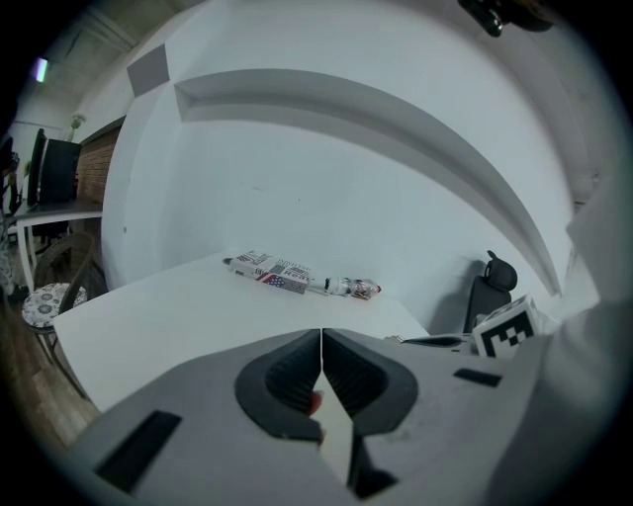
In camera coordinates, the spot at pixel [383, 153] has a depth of 51 centimeters.
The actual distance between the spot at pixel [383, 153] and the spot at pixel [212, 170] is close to 73 centimeters.
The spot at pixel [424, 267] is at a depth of 60 centimeters.
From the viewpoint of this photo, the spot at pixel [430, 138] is 45 centimeters away.
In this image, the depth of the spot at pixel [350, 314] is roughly 41 centimeters.
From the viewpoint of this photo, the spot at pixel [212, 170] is 52 centimeters away.
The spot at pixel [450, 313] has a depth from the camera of 66 centimeters.
